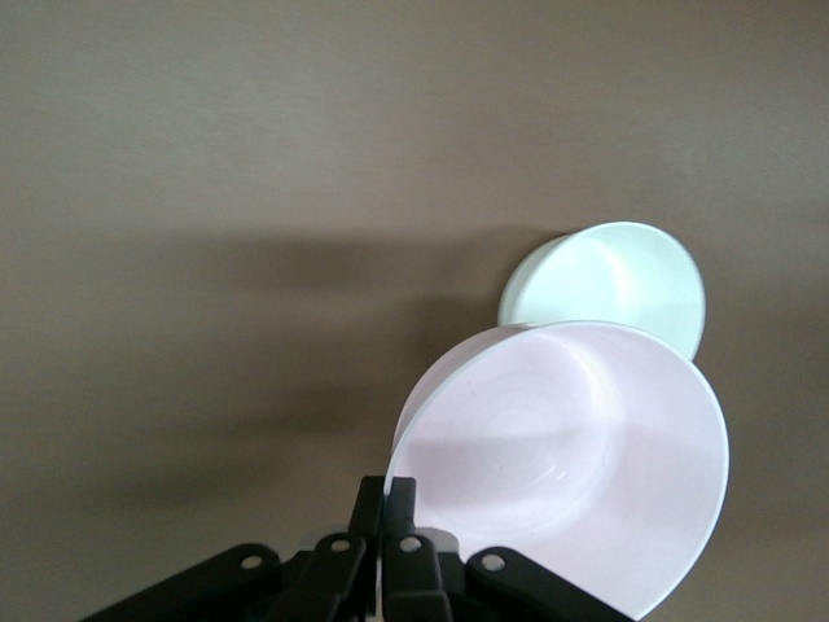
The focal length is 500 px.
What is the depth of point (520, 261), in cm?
30.0
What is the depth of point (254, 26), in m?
0.24
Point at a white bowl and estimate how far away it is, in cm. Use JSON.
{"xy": [609, 285], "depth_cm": 31.1}
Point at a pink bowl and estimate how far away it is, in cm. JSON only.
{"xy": [570, 468], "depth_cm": 20.9}
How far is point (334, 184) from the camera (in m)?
0.26
